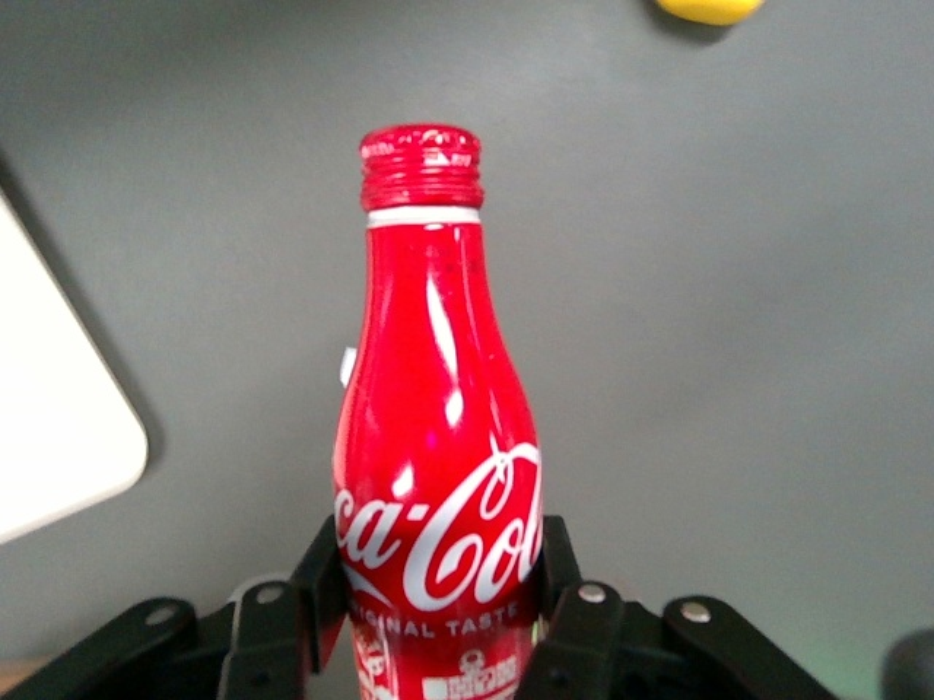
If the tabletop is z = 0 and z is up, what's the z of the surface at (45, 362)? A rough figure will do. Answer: About 0 cm.
